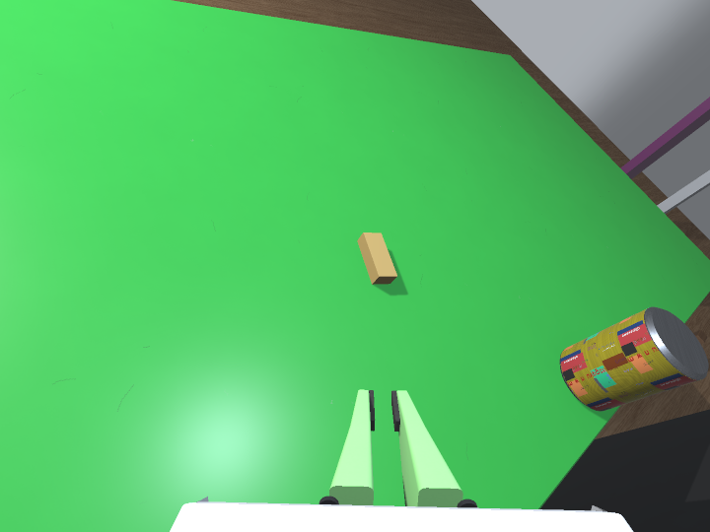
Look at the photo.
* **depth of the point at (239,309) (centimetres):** 32.3
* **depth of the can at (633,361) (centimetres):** 37.7
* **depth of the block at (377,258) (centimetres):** 40.1
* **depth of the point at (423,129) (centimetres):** 62.3
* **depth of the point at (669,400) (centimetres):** 203.7
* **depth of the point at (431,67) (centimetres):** 77.5
